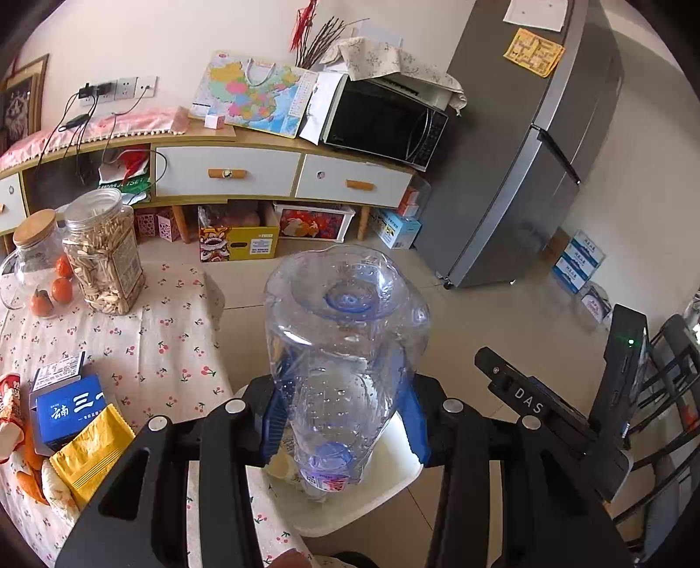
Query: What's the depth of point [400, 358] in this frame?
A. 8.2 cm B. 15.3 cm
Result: A
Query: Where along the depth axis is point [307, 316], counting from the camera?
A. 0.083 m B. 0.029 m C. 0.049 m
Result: A
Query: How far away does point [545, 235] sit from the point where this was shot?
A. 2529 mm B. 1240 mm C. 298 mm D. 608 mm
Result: B
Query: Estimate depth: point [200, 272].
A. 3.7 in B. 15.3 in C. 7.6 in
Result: B
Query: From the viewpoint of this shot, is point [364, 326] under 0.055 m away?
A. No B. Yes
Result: A
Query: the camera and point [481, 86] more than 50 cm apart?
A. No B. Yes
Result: B
